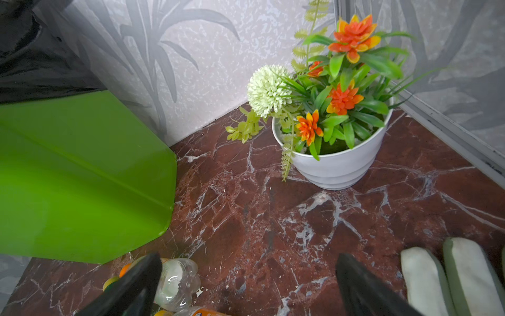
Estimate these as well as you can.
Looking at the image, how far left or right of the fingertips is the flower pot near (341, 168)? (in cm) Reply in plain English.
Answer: To line the gripper up with the flower pot near (341, 168), it needs to move 10.7 centimetres to the right.
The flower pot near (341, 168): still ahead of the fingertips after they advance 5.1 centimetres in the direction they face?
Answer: yes
